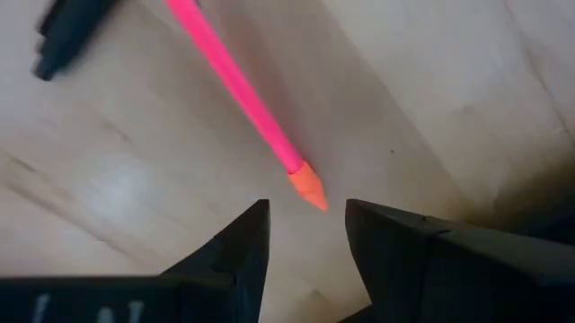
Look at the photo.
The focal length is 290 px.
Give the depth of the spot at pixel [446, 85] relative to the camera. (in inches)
4.3 inches
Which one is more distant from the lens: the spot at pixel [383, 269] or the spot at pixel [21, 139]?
the spot at pixel [21, 139]
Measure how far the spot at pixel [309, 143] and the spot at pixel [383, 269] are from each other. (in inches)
2.3 inches
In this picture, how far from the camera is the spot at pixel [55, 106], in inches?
4.7 inches
